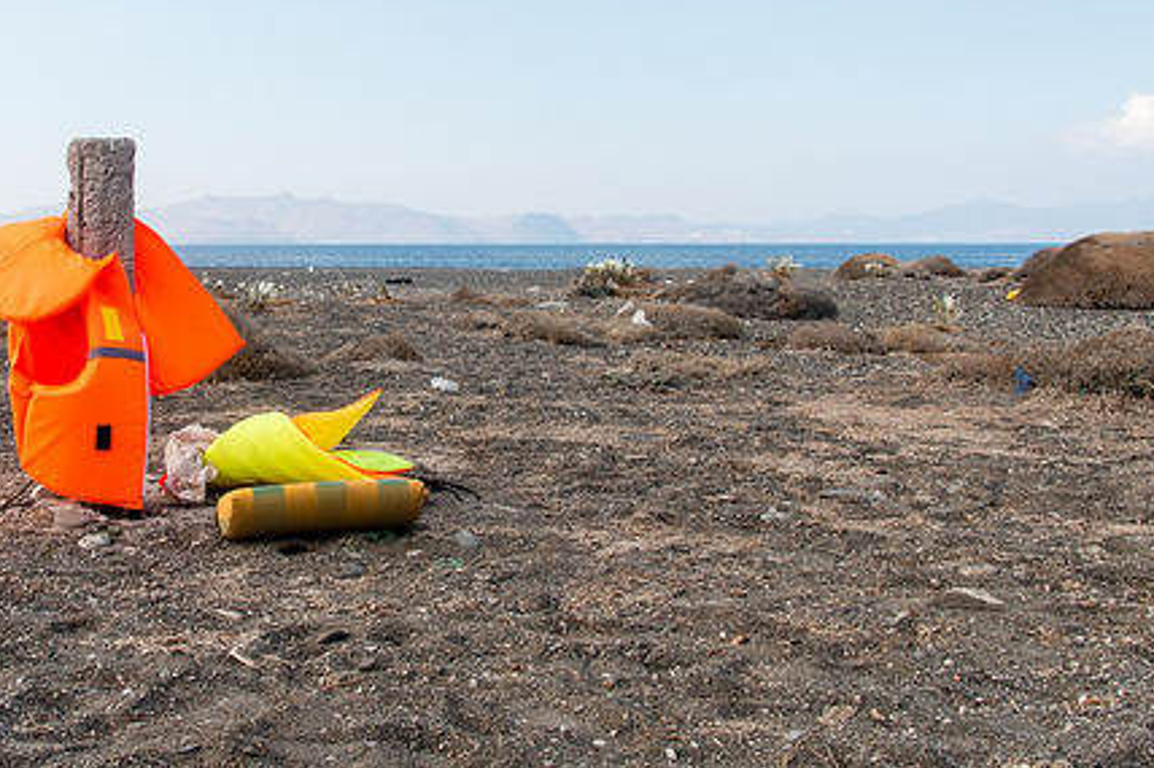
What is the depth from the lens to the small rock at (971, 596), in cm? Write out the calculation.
Edge pixels: (948, 589), (1004, 604)
Physical size parallel to the image plane ≈ 20.2 cm
Apparent size = √((1004 - 948)² + (604 - 589)²) = 58 px
Focal length ≈ 1140 px
Depth = focal length × physical size / apparent size = 1140 × 20.2 / 58 = 397.0 cm
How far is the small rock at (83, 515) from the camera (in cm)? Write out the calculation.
Edge pixels: (52, 519), (107, 519)
Physical size parallel to the image plane ≈ 23.2 cm
Apparent size = 107 - 52 = 55 px
Depth = focal length × physical size / apparent size = 1140 × 23.2 / 55 = 480.9 cm
